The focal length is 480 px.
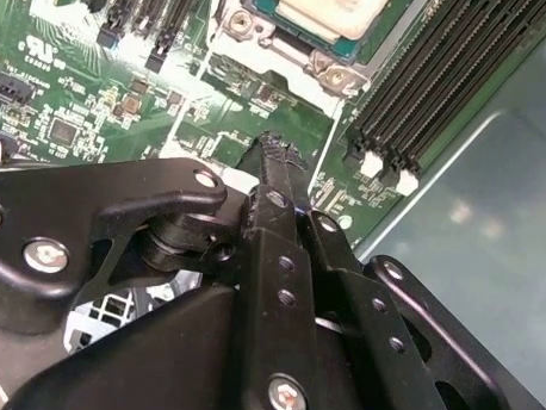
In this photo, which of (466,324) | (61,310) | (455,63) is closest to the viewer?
(61,310)

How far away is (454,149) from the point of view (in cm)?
22.7

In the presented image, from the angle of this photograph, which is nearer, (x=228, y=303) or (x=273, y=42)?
(x=228, y=303)

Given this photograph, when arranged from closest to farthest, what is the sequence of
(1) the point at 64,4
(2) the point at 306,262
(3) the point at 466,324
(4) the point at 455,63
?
1. (2) the point at 306,262
2. (1) the point at 64,4
3. (3) the point at 466,324
4. (4) the point at 455,63

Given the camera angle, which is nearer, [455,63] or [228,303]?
[228,303]

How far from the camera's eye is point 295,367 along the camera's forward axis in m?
0.068

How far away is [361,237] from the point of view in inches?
10.24

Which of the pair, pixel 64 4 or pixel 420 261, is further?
pixel 420 261

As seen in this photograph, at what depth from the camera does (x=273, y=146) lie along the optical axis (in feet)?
0.533

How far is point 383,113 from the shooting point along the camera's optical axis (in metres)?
0.216

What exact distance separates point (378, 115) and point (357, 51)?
0.032 metres

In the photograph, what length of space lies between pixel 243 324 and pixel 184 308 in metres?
0.011

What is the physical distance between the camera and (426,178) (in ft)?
0.774

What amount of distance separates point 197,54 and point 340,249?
118mm

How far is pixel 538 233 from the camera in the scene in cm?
17.0

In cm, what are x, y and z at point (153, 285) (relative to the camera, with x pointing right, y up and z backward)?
(-2.7, -1.8, -10.6)

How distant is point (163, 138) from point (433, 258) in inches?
5.22

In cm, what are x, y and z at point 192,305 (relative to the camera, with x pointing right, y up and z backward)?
(-1.3, -1.7, -7.8)

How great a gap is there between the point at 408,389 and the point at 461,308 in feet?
0.390

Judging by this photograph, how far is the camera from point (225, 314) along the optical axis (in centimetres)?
8.0

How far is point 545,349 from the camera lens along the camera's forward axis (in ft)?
0.490

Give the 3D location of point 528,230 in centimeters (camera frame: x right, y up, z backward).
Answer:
(9.0, -0.9, -17.4)

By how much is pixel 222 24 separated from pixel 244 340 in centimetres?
14.6
